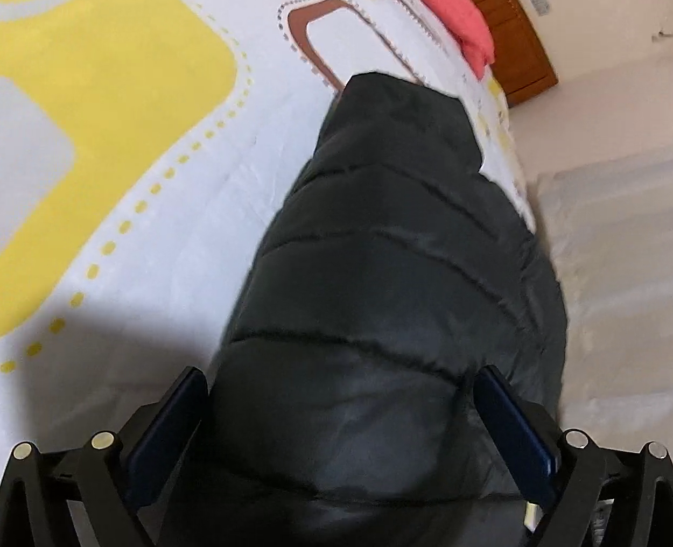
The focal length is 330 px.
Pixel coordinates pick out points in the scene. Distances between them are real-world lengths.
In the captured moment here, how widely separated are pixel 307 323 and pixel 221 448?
0.166 feet

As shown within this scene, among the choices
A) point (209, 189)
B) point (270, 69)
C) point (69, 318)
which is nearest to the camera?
point (69, 318)

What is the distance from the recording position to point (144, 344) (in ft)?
0.364

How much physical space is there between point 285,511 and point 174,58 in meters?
0.211

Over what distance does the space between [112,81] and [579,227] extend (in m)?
1.060

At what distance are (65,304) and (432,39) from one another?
0.832 m

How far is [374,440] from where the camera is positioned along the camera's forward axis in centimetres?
9.2

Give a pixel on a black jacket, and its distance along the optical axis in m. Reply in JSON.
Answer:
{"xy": [385, 308], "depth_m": 0.109}

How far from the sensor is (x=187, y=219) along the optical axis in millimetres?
136

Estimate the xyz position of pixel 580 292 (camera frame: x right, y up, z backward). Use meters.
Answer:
(0.633, -0.046, -0.694)

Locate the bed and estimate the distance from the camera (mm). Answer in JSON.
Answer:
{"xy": [72, 232], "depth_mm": 97}

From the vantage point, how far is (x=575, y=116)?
1.053 m

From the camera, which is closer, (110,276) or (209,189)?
(110,276)

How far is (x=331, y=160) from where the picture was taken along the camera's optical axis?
154mm

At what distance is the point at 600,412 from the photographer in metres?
0.493

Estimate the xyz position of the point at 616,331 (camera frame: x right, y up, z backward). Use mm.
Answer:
(660, -133, -570)

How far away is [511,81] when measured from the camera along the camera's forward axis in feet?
4.242

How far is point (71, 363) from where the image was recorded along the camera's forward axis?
87mm

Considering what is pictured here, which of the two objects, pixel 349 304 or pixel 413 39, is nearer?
pixel 349 304
